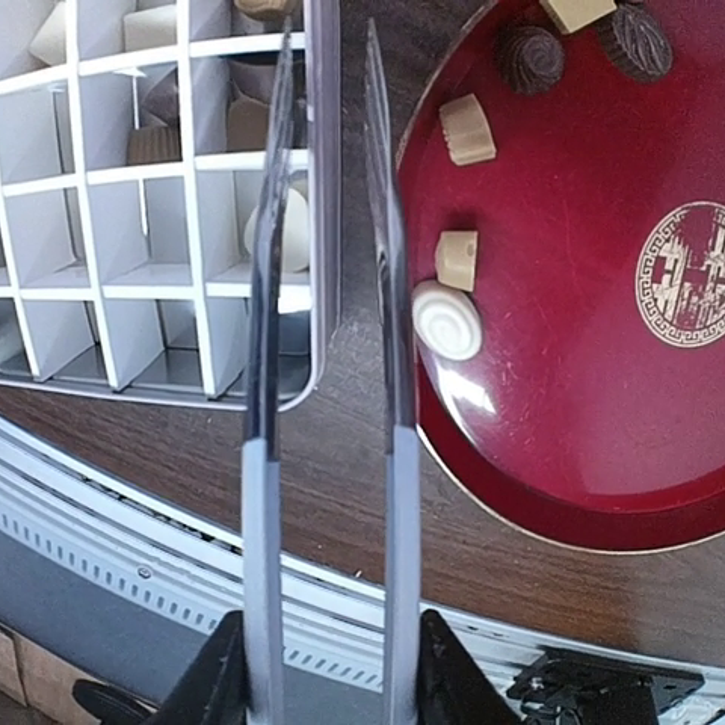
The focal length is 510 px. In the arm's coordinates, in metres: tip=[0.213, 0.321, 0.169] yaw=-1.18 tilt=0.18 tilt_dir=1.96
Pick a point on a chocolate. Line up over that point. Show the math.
Chocolate: pixel (635, 41)
Going straight down, the gripper lands at: (389, 342)
Error right in the picture ≈ 0.096 m
Error up in the picture ≈ 0.138 m
Picture right, in the arm's axes = (cos(yaw), sin(yaw)) = (cos(-1.18), sin(-1.18)) = (0.381, -0.925)
Picture up, in the arm's axes = (-sin(yaw), cos(yaw)) = (0.925, 0.381)
Move = error right * picture right + error up * picture up = 0.096 * (0.381, -0.925) + 0.138 * (0.925, 0.381) = (0.164, -0.036) m
Target = tip + move = (0.213, 0.321) + (0.164, -0.036) = (0.377, 0.285) m
Length of the move = sqrt(0.164^2 + (-0.036)^2) = 0.168 m
Already lined up (within 0.02 m)? 0.168 >= 0.02, so no
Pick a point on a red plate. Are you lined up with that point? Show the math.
Red plate: pixel (621, 416)
Going straight down, the gripper lands at: (389, 342)
Error right in the picture ≈ 0.121 m
Error up in the picture ≈ -0.035 m
Picture right, in the arm's axes = (cos(yaw), sin(yaw)) = (cos(-1.18), sin(-1.18)) = (0.381, -0.925)
Picture up, in the arm's axes = (-sin(yaw), cos(yaw)) = (0.925, 0.381)
Move = error right * picture right + error up * picture up = 0.121 * (0.381, -0.925) + (-0.035) * (0.925, 0.381) = (0.014, -0.125) m
Target = tip + move = (0.213, 0.321) + (0.014, -0.125) = (0.227, 0.196) m
Length of the move = sqrt(0.014^2 + (-0.125)^2) = 0.126 m
Lined up (within 0.02 m)? 0.126 >= 0.02, so no
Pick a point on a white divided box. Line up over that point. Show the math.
White divided box: pixel (97, 268)
Going straight down, the gripper lands at: (389, 342)
Error right in the picture ≈ -0.109 m
Error up in the picture ≈ 0.047 m
Picture right, in the arm's axes = (cos(yaw), sin(yaw)) = (cos(-1.18), sin(-1.18)) = (0.381, -0.925)
Picture up, in the arm's axes = (-sin(yaw), cos(yaw)) = (0.925, 0.381)
Move = error right * picture right + error up * picture up = -0.109 * (0.381, -0.925) + 0.047 * (0.925, 0.381) = (0.002, 0.119) m
Target = tip + move = (0.213, 0.321) + (0.002, 0.119) = (0.215, 0.440) m
Length of the move = sqrt(0.002^2 + 0.119^2) = 0.119 m
Already lined up (within 0.02 m)? 0.119 >= 0.02, so no
